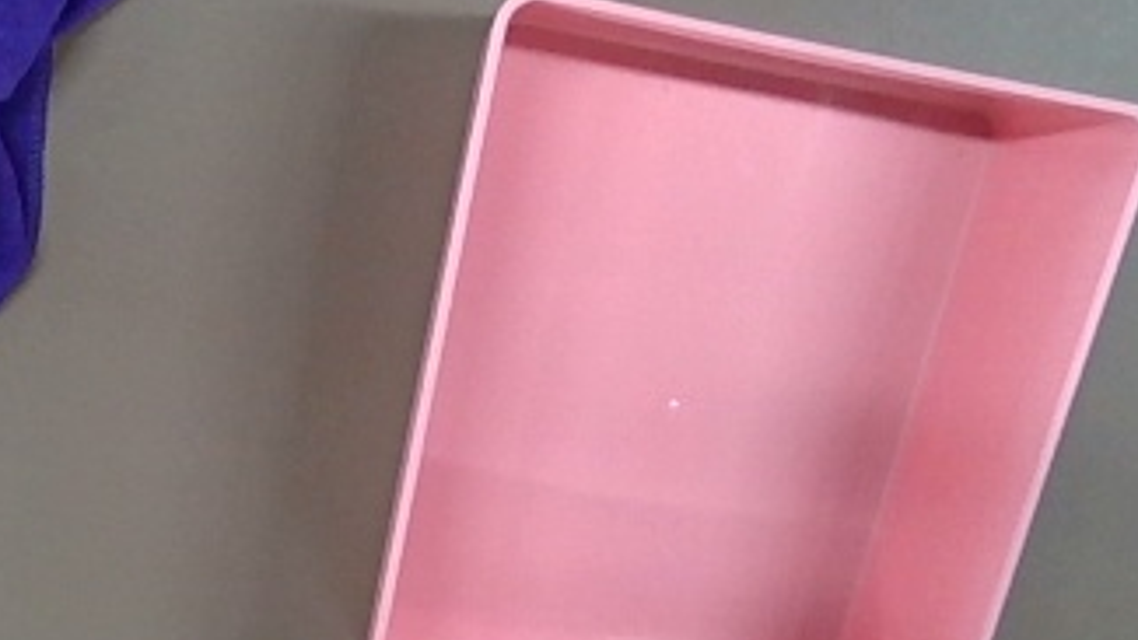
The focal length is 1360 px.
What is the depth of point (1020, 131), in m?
0.55
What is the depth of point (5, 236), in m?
0.56
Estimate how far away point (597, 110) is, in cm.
56.0
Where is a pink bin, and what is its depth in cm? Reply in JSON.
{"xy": [775, 288], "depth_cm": 58.4}
